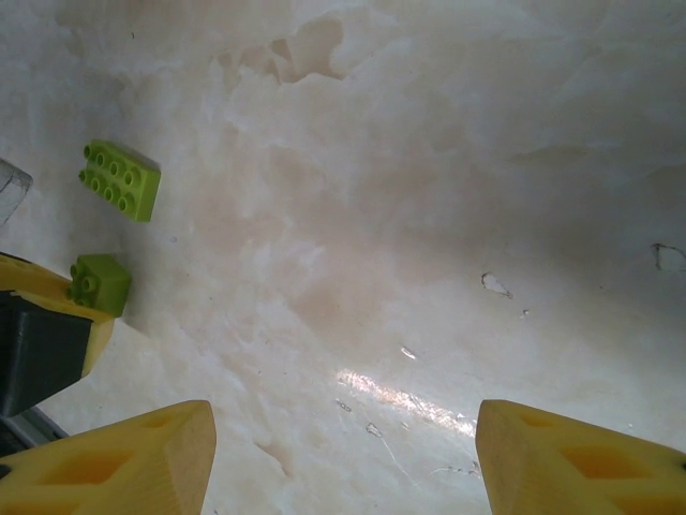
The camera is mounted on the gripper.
lateral correction for the lime brick located at x=101, y=281: left
the lime brick located at x=101, y=281 forward offset from the fingertips along the tool axis (cm): 15.5
